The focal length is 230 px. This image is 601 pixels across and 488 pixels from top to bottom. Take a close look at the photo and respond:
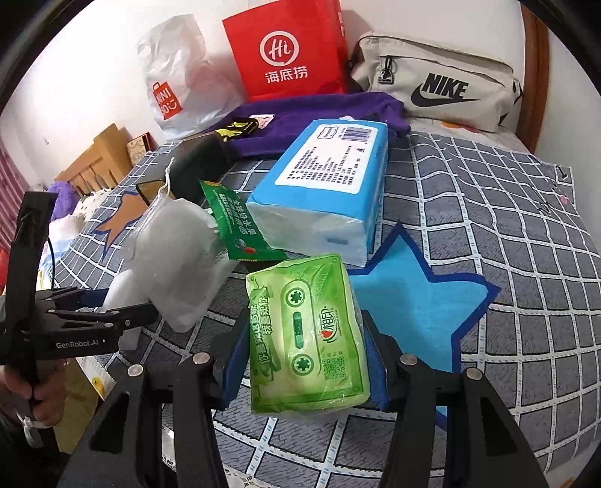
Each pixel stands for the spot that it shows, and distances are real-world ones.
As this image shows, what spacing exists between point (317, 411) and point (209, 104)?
57.5cm

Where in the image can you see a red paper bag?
(293, 49)

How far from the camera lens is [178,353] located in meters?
0.16

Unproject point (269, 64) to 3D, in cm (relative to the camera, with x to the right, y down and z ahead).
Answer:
(-7.5, -40.2, 36.1)

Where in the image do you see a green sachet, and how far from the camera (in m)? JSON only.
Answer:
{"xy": [233, 229], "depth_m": 0.189}

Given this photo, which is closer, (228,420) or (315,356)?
(315,356)

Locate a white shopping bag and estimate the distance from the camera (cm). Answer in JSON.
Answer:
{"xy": [177, 75], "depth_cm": 32.5}

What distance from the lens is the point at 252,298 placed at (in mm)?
113

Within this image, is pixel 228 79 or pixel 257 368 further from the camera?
pixel 228 79

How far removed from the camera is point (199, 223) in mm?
187

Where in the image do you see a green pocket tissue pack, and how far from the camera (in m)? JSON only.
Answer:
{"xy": [308, 338], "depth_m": 0.098}

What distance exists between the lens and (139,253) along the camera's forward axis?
17.0cm

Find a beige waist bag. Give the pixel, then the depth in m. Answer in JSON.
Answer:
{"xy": [440, 79], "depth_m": 0.274}

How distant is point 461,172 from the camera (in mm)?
226

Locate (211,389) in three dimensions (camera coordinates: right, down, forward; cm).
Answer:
(-3.2, 4.5, 6.4)

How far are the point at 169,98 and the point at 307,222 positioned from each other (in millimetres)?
504

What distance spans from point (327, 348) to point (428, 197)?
19.2 centimetres

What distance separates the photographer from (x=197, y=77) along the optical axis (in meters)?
0.35

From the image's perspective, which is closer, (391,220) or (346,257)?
(346,257)

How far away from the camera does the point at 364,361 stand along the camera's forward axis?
0.09m

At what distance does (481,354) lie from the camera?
0.361 feet

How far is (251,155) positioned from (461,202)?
0.28 m
